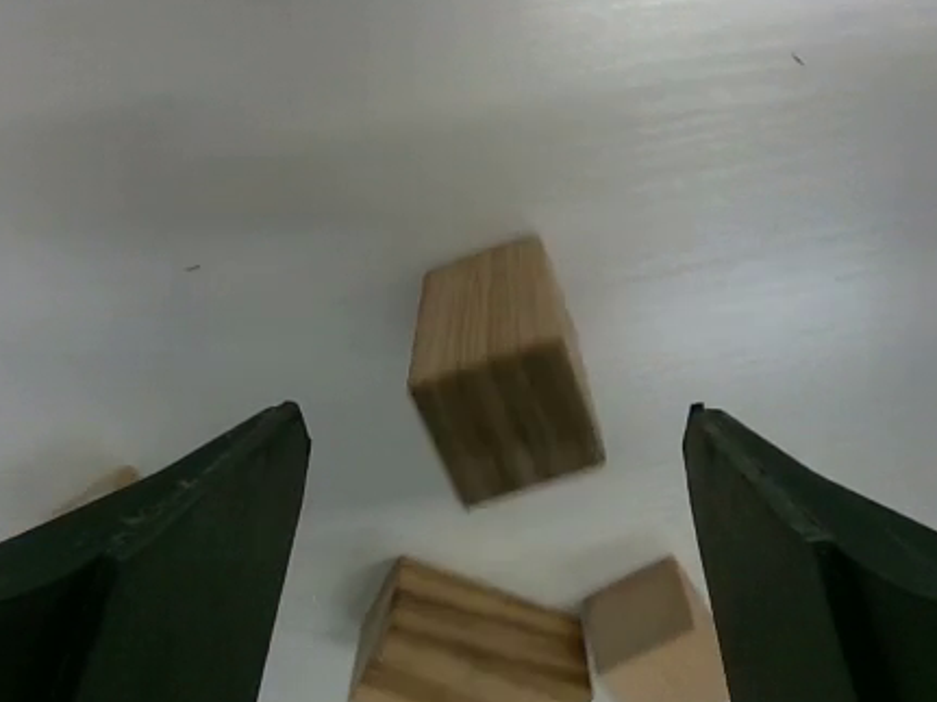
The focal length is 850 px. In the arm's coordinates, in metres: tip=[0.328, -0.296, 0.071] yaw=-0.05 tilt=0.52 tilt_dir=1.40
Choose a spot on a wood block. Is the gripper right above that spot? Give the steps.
Wood block: at (470, 663)
Spot straight below the gripper: (490, 406)
Offset right in the image ≈ -0.006 m
Offset up in the image ≈ -0.091 m
Image right, in the arm's axes = (cos(yaw), sin(yaw)) = (cos(-0.05), sin(-0.05)) = (0.999, -0.050)
Image up, in the arm's axes = (-sin(yaw), cos(yaw)) = (0.050, 0.999)
Move = offset right × image right + offset up × image up = -0.006 × (0.999, -0.050) + (-0.091) × (0.050, 0.999) = (-0.011, -0.091) m
New position = tip + move = (0.328, -0.296) + (-0.011, -0.091) = (0.317, -0.387) m
Length of the move = √((-0.011)² + (-0.091)²) = 0.092 m
Lined up (within 0.02 m)? 0.092 ≥ 0.02, so no
